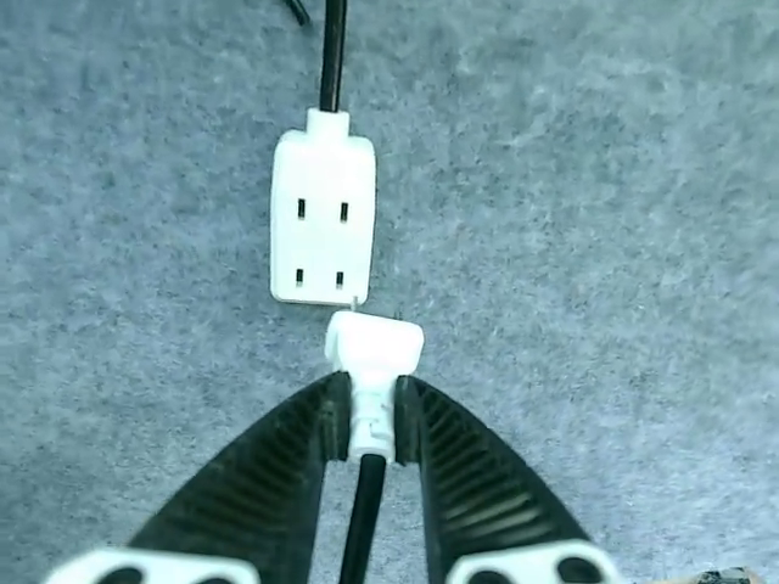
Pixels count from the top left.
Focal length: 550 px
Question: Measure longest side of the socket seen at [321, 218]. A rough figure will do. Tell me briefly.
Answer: It comes to about 6 centimetres.

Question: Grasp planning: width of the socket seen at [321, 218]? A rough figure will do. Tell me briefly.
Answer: 3 centimetres

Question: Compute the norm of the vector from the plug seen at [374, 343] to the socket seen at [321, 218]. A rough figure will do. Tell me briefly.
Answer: About 4 centimetres.

